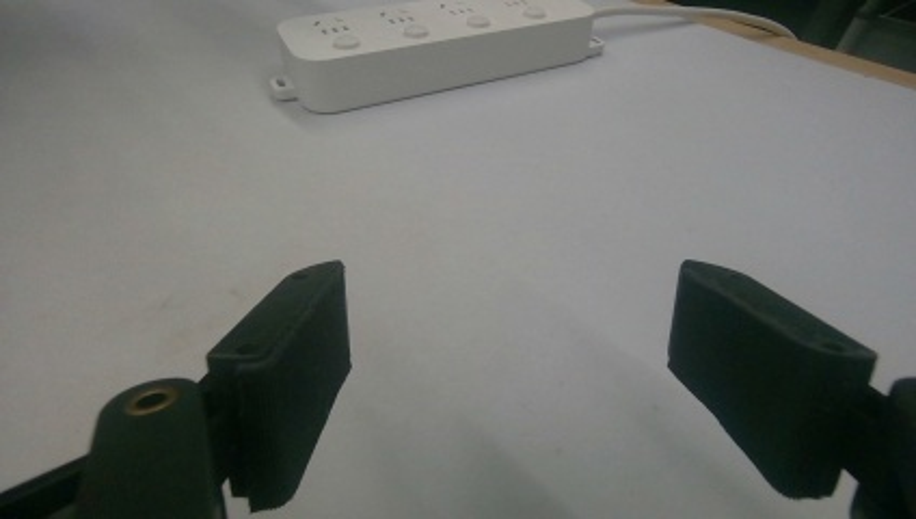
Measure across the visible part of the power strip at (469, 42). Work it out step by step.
Physical size: about 19.5 cm
Opposite edges: (286, 69), (590, 26)
Size in pixels = sqrt((590 - 286)^2 + (69 - 26)^2) = 307 px
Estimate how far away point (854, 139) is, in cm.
26.6
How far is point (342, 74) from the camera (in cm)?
25.4
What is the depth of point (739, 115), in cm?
28.1
